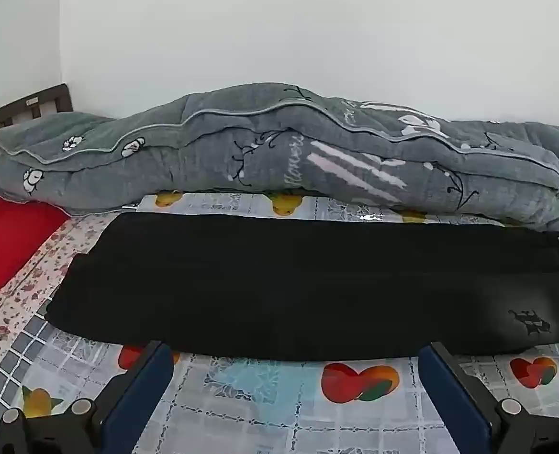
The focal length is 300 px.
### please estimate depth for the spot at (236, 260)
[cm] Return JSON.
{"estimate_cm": 42.6}

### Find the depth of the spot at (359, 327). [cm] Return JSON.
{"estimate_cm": 30.4}

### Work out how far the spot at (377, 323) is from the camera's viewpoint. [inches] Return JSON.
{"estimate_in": 12.0}

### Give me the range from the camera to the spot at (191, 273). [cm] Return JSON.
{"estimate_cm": 38.8}

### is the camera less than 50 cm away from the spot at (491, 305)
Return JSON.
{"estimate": true}

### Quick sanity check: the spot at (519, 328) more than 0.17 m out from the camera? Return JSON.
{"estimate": true}

